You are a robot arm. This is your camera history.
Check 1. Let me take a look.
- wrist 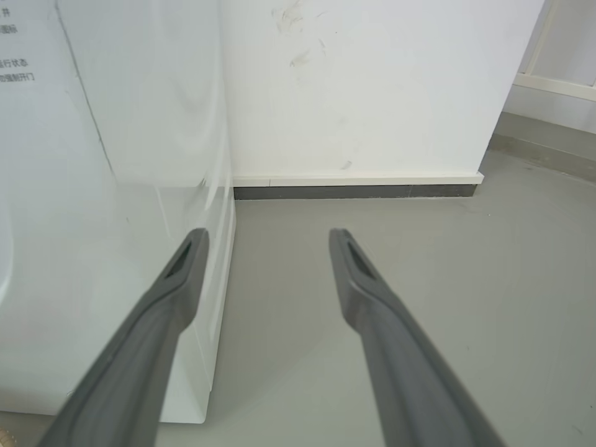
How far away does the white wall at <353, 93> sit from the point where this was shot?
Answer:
roughly 0.728 metres
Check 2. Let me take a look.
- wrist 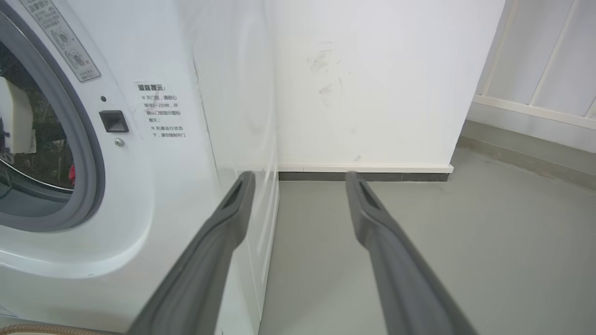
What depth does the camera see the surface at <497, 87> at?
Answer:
roughly 1.121 metres
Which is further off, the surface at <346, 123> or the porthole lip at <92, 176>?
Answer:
the surface at <346, 123>
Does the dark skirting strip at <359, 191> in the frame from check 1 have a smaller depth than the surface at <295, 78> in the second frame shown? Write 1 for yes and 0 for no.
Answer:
0
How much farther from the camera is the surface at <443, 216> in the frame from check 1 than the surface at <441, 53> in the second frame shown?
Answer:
0.149 metres
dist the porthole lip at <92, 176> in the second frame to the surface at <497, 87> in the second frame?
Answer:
roughly 1.561 metres
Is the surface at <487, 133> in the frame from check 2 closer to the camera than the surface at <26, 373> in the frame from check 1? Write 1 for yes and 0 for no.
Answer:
0
